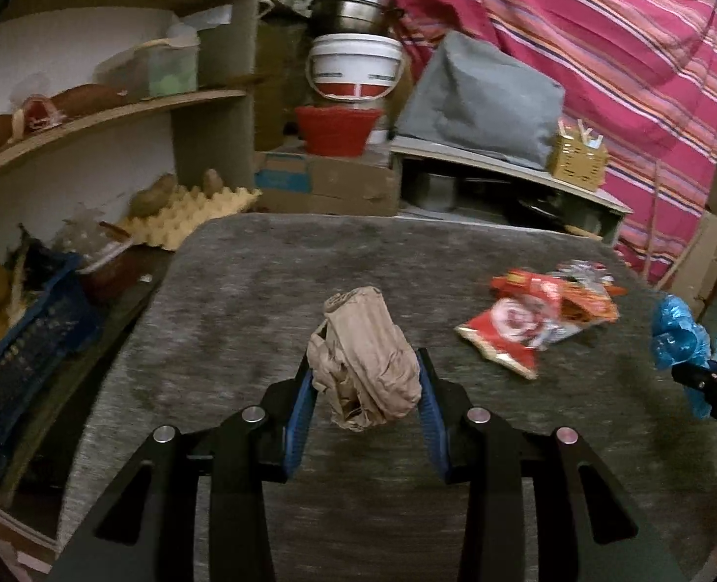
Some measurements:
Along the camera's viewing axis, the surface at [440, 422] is 7.6 centimetres out.
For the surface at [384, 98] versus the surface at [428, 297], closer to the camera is the surface at [428, 297].
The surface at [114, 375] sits 18.7 centimetres from the camera.
